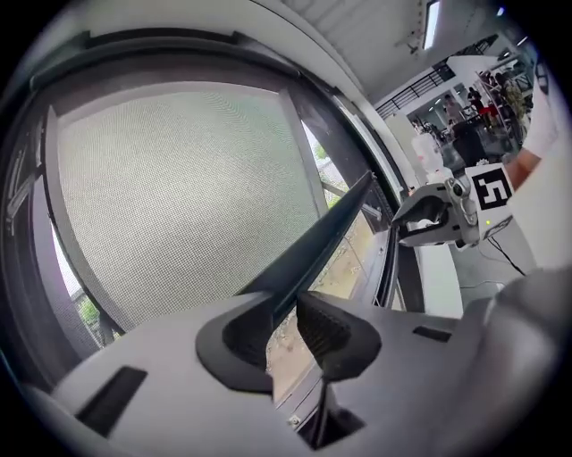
please estimate depth for pixel 396,158
Give it in millimetres.
Answer: Looks like 2006 millimeters.
please estimate depth for pixel 214,218
Give it in millimetres.
Answer: Looks like 324 millimeters.
please estimate depth for pixel 374,230
Give it in millimetres.
Answer: Looks like 551 millimeters.
please estimate depth for pixel 189,178
Give it in millimetres.
Answer: Looks like 276 millimeters.
please estimate depth for pixel 332,112
Give it in millimetres.
Answer: Looks like 417 millimeters.
please estimate depth for pixel 204,182
Give it in millimetres.
Answer: Looks like 302 millimeters.
Any idea how far pixel 189,178 is from pixel 374,230, in millimetres?
Answer: Best guess: 708 millimeters.
